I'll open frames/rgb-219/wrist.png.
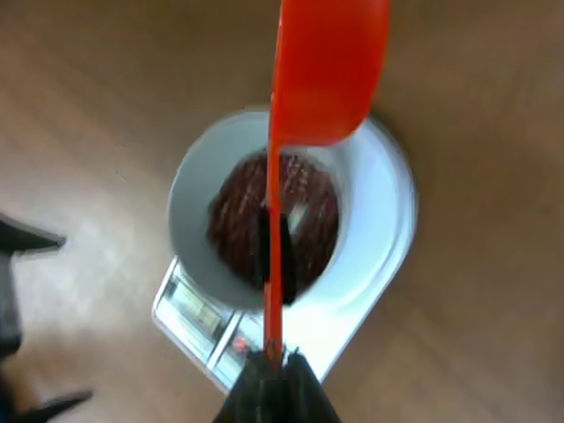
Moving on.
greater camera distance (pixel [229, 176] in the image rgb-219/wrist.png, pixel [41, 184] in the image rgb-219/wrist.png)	pixel [41, 184] in the image rgb-219/wrist.png
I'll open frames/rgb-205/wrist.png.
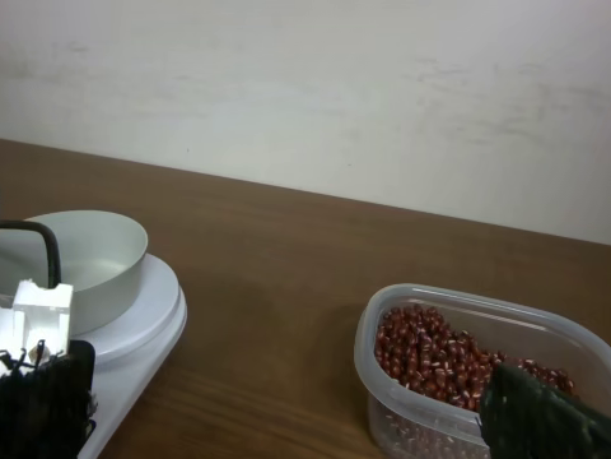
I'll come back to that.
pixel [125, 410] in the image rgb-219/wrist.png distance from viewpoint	15 inches
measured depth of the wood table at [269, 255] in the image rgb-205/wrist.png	19 inches
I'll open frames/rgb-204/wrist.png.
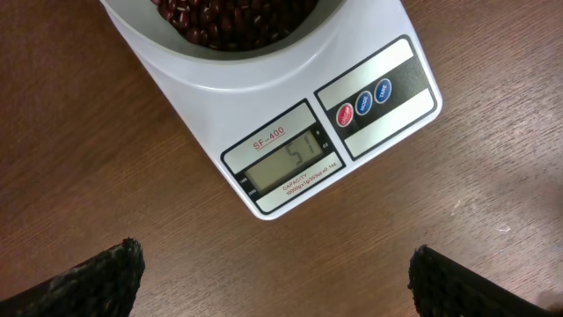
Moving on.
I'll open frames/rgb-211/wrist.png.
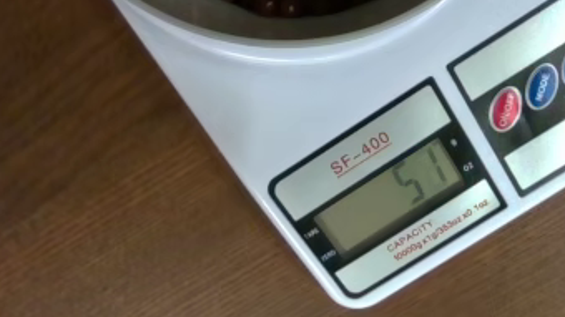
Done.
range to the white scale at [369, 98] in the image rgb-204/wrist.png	7 inches
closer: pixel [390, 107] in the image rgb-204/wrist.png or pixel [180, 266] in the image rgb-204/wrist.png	pixel [390, 107] in the image rgb-204/wrist.png
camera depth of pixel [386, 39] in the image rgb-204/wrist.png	7 inches
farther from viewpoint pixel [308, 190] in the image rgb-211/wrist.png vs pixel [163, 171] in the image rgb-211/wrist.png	pixel [163, 171] in the image rgb-211/wrist.png
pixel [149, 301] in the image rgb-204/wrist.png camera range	9 inches
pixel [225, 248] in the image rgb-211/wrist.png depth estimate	9 inches
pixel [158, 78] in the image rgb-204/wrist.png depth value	7 inches
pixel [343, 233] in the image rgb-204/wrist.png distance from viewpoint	9 inches
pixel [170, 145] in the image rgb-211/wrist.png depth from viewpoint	9 inches
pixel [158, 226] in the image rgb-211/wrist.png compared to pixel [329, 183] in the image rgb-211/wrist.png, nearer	pixel [329, 183] in the image rgb-211/wrist.png
